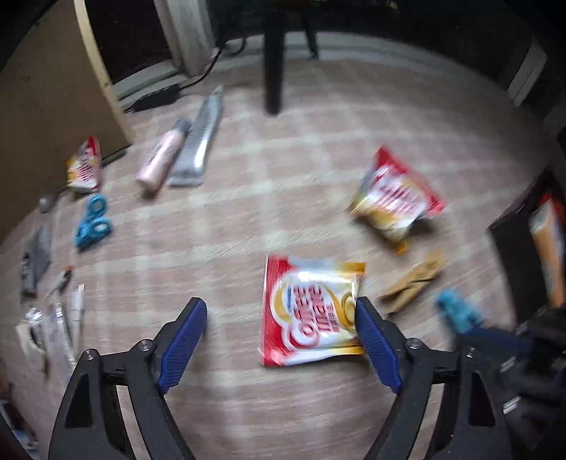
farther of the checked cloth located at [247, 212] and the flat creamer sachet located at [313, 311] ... The checked cloth
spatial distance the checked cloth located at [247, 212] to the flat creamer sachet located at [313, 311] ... 78 mm
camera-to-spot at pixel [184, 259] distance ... 138 mm
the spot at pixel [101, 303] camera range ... 128 mm
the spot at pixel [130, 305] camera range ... 128 mm
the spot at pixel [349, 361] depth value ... 115 mm
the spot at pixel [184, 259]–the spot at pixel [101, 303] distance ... 89 mm
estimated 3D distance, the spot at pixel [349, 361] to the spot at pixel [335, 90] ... 254 mm
